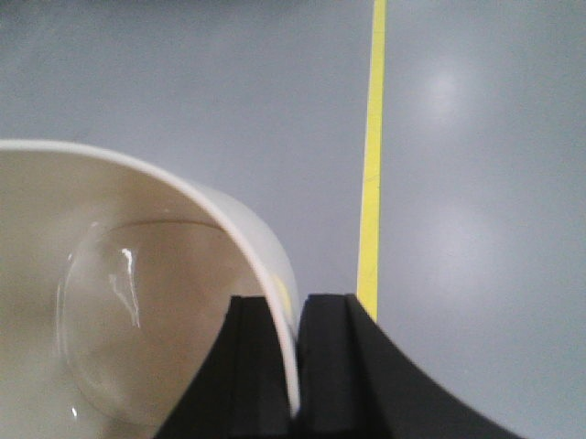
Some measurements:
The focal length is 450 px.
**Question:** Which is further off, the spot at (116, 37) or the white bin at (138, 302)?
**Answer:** the spot at (116, 37)

